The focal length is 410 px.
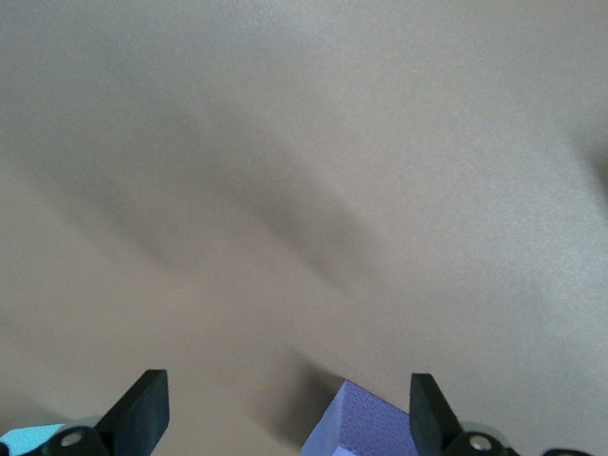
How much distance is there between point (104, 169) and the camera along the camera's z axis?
25.2 cm

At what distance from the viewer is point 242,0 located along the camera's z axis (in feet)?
0.72

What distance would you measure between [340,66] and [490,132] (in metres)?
0.09

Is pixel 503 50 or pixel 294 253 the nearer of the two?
pixel 503 50

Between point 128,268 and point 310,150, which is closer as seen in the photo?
point 310,150

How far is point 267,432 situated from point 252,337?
7.0cm

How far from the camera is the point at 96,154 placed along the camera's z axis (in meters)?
0.25

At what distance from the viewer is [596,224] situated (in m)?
0.21

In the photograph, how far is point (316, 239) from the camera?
23.9cm

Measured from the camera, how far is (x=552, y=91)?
0.663 ft

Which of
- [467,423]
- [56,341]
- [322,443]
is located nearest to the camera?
[322,443]

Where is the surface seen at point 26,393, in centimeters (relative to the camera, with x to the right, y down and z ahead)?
(-20.2, 12.0, 29.9)

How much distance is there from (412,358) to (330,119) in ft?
0.49

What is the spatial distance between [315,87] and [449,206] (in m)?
0.10

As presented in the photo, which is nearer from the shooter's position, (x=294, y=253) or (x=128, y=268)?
(x=294, y=253)

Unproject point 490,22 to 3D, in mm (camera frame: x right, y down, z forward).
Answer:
(92, -101, 200)

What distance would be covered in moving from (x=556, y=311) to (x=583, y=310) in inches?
0.54

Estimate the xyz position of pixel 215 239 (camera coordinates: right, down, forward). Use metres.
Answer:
(-0.053, 0.007, 0.249)

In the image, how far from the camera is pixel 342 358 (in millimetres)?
252

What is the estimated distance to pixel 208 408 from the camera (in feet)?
0.91

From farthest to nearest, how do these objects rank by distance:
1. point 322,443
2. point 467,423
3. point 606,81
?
point 467,423
point 322,443
point 606,81

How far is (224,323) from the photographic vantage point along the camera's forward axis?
261 mm

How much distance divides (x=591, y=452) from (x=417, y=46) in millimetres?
256
